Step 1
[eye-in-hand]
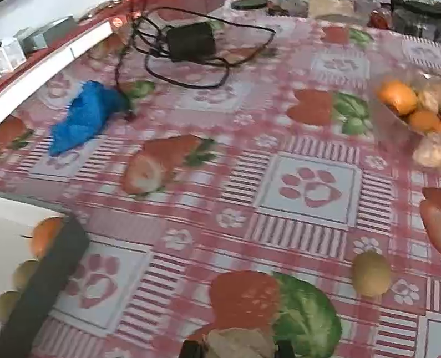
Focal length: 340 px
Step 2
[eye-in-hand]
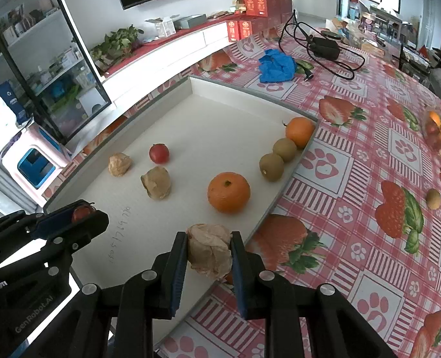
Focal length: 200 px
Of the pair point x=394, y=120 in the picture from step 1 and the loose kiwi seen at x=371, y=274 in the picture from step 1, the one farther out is point x=394, y=120 in the picture from step 1.
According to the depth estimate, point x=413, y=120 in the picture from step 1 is 26.1 cm from the camera.
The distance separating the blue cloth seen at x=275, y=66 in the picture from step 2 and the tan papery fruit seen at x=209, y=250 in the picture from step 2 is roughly 35.9 cm.
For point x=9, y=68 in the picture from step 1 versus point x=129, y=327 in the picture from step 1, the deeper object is point x=9, y=68 in the picture from step 1.
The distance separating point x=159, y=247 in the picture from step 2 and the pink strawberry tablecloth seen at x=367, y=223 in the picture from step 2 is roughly 21.1 cm.
